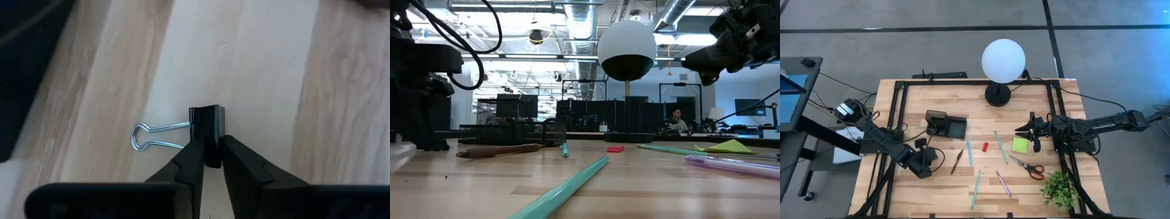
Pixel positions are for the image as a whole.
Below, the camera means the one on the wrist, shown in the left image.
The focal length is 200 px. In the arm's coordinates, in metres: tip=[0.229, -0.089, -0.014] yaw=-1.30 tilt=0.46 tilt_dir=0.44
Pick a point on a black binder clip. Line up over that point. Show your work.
Black binder clip: pixel (206, 131)
Spot straight below the gripper: (214, 145)
Gap right in the picture: about -0.004 m
Gap up in the picture: about 0.008 m
Picture right, in the arm's axes = (cos(yaw), sin(yaw)) = (cos(-1.30), sin(-1.30)) = (0.267, -0.964)
Picture up, in the arm's axes = (-sin(yaw), cos(yaw)) = (0.964, 0.267)
Move = gap right * picture right + gap up * picture up = -0.004 * (0.267, -0.964) + 0.008 * (0.964, 0.267) = (0.007, 0.006) m
Target = tip + move = (0.229, -0.089) + (0.007, 0.006) = (0.236, -0.083) m
Distance to move = sqrt(0.007^2 + 0.006^2) = 0.009 m
Lined up before the move (within 0.02 m)? 0.009 < 0.02, so yes
